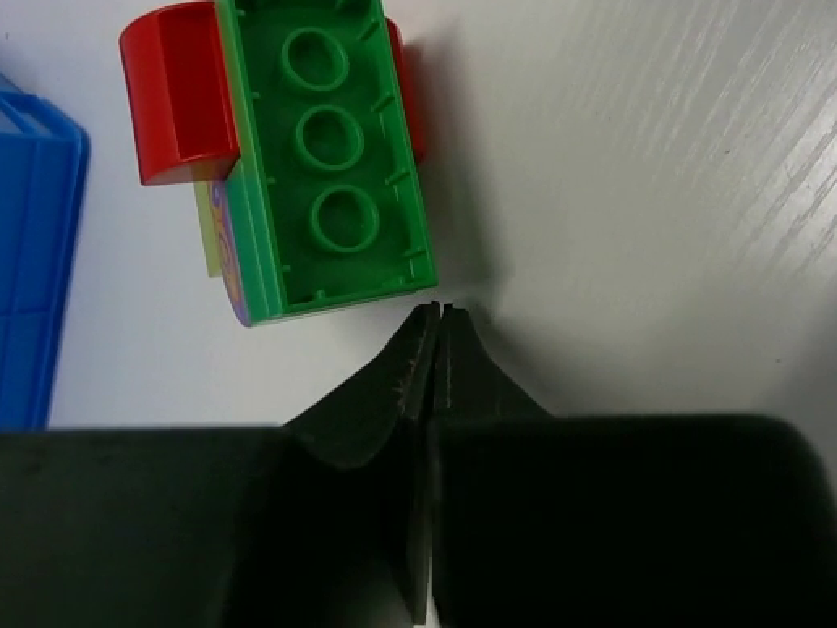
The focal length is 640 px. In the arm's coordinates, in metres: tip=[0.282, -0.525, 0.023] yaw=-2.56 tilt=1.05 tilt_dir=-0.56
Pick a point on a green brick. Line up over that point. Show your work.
Green brick: pixel (329, 224)
Where the gripper would land: (442, 319)
Gap right in the picture ≈ -0.001 m
Gap up in the picture ≈ 0.021 m
Picture right, in the arm's axes = (cos(yaw), sin(yaw)) = (cos(-2.56), sin(-2.56)) = (-0.836, -0.549)
Picture up, in the arm's axes = (-sin(yaw), cos(yaw)) = (0.549, -0.836)
Move = gap right × picture right + gap up × picture up = -0.001 × (-0.836, -0.549) + 0.021 × (0.549, -0.836) = (0.012, -0.017) m
New position = tip + move = (0.282, -0.525) + (0.012, -0.017) = (0.294, -0.542) m
Length of the move = √(0.012² + (-0.017)²) = 0.021 m
Lined up before the move (within 0.02 m)? 0.021 ≥ 0.02, so no
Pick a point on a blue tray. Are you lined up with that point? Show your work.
Blue tray: pixel (16, 154)
Where the gripper would land: (442, 319)
Gap right in the picture ≈ -0.198 m
Gap up in the picture ≈ 0.059 m
Picture right, in the arm's axes = (cos(yaw), sin(yaw)) = (cos(-2.56), sin(-2.56)) = (-0.836, -0.549)
Picture up, in the arm's axes = (-sin(yaw), cos(yaw)) = (0.549, -0.836)
Move = gap right × picture right + gap up × picture up = -0.198 × (-0.836, -0.549) + 0.059 × (0.549, -0.836) = (0.198, 0.059) m
New position = tip + move = (0.282, -0.525) + (0.198, 0.059) = (0.480, -0.466) m
Length of the move = √(0.198² + 0.059²) = 0.207 m
Lined up (within 0.02 m)? 0.207 ≥ 0.02, so no
